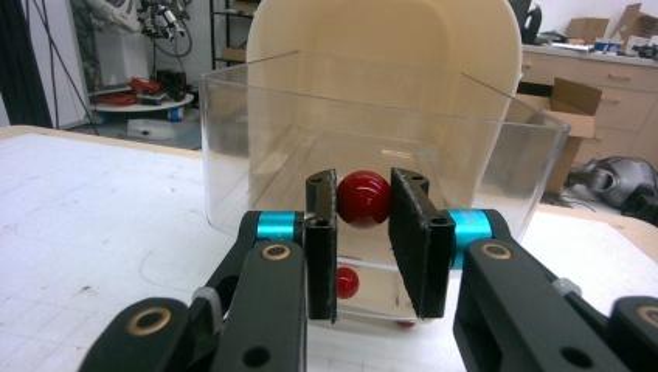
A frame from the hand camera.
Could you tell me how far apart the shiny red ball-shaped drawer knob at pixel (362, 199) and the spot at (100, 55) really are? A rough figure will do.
The distance is about 336 centimeters.
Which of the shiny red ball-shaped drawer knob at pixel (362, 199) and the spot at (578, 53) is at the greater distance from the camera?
The spot at (578, 53) is the more distant one.
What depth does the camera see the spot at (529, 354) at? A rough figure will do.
It's 5 centimeters away.
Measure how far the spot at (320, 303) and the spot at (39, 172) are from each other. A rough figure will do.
It's about 44 centimeters.
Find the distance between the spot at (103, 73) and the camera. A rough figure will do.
276 centimeters, roughly.
